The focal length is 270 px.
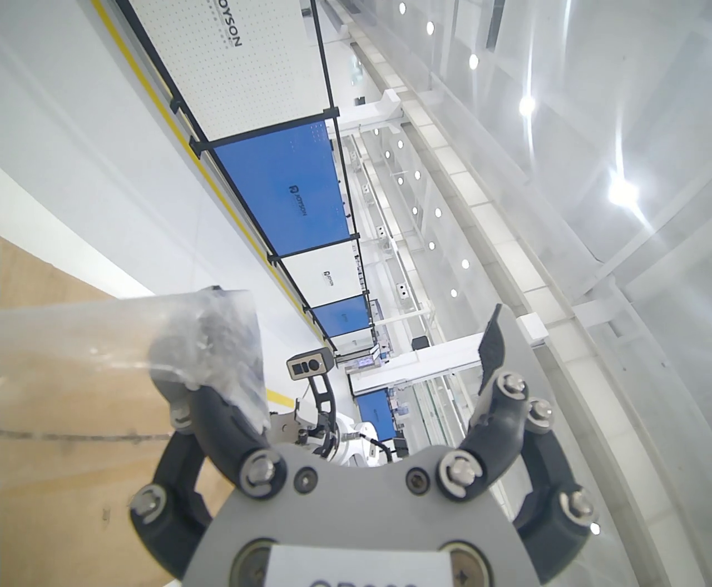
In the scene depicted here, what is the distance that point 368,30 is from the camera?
7.167 metres

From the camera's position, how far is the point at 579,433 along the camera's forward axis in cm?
447.0

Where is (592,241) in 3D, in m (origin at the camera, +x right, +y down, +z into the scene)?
(3.599, -0.819, 4.004)

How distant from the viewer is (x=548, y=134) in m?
4.178

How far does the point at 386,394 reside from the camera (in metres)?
6.109

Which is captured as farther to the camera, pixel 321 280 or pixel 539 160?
pixel 539 160

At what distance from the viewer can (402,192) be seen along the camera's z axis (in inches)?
301.84

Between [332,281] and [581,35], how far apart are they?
4746 mm

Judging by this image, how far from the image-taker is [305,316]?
4323 millimetres

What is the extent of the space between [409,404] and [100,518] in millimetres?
7560

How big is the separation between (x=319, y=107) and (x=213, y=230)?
124.7cm

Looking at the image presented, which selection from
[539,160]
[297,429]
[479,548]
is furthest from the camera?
[539,160]

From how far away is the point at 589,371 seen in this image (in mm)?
4282

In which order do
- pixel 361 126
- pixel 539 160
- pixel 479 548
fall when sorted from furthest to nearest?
pixel 361 126 > pixel 539 160 > pixel 479 548

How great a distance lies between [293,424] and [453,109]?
7367mm

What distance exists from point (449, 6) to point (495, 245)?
4.776m

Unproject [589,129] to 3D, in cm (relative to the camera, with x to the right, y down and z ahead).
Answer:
(322.1, -232.8, 350.5)

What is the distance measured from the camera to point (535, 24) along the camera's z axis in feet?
11.851

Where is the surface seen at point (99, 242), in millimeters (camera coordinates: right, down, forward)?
(-1085, -213, 1036)

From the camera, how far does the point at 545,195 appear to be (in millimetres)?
4599

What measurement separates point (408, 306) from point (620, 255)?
172.29 inches

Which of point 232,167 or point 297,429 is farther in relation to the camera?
point 232,167

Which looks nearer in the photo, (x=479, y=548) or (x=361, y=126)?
(x=479, y=548)
